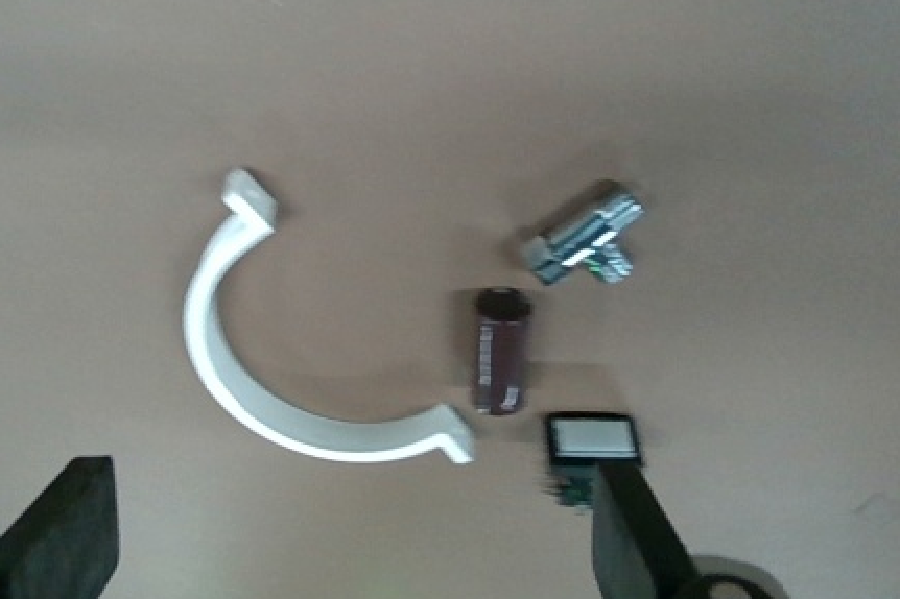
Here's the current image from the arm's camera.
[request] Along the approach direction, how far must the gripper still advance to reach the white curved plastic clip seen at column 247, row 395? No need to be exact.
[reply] about 27 centimetres
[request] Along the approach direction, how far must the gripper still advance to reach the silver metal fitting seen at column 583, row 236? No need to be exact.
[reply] about 22 centimetres
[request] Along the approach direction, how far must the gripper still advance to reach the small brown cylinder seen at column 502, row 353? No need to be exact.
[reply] about 24 centimetres
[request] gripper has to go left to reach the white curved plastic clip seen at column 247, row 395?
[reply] yes
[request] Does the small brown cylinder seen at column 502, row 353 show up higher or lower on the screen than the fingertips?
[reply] higher
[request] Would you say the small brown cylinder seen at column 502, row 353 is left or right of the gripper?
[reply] right
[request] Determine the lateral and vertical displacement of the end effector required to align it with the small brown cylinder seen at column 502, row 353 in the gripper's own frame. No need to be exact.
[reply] right 6 centimetres and down 4 centimetres
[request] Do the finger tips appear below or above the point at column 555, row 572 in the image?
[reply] above
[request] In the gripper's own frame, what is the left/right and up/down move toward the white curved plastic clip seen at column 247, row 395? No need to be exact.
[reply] left 8 centimetres and down 7 centimetres
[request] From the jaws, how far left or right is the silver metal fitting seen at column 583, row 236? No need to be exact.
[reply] right 9 centimetres
